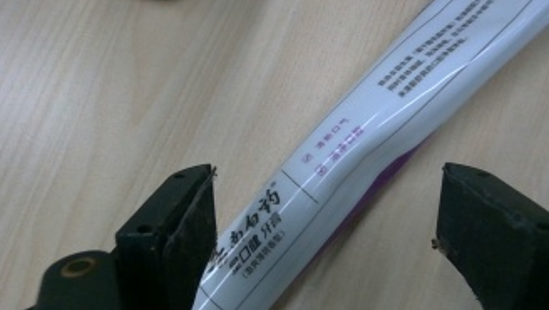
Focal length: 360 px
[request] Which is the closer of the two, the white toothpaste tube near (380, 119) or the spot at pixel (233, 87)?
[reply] the white toothpaste tube near (380, 119)
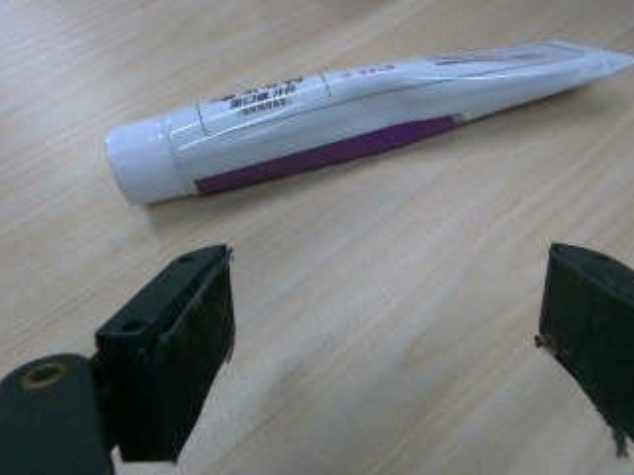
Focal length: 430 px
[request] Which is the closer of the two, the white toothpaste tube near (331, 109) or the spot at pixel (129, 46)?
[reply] the white toothpaste tube near (331, 109)
